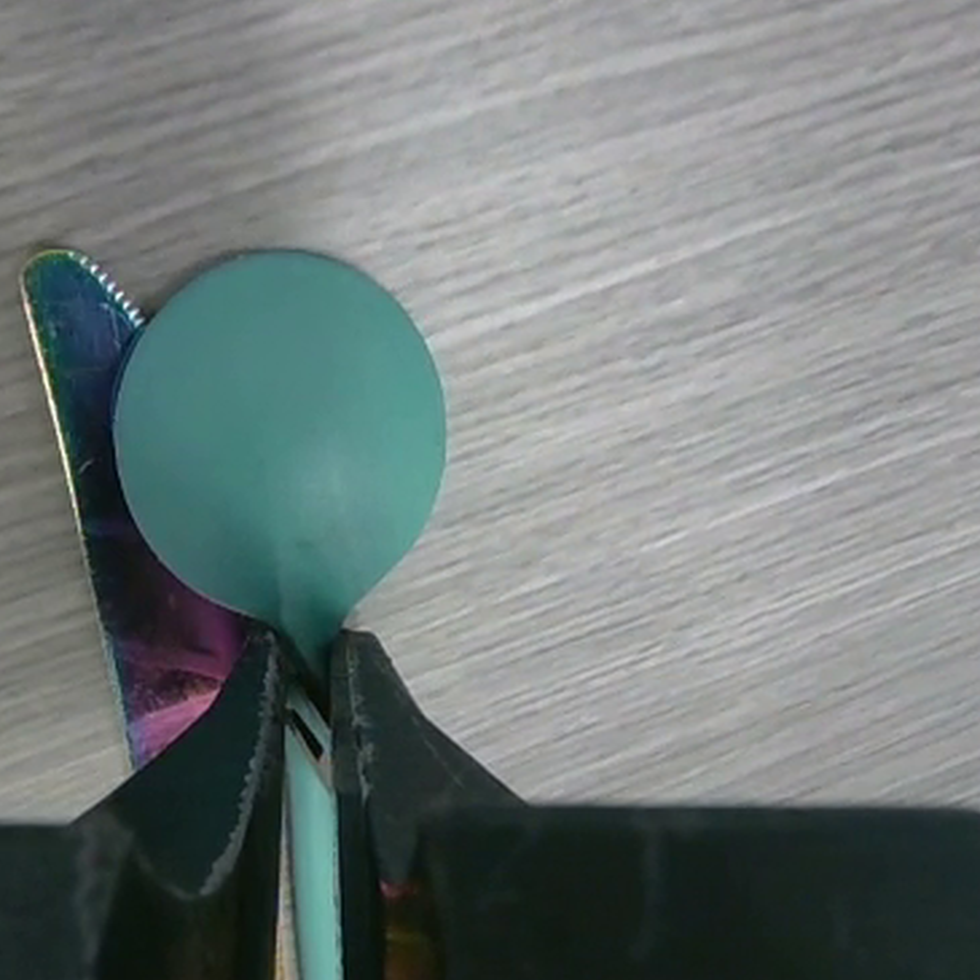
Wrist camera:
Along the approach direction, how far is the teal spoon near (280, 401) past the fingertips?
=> 1.1 cm
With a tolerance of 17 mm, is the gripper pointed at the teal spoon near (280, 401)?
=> Nope
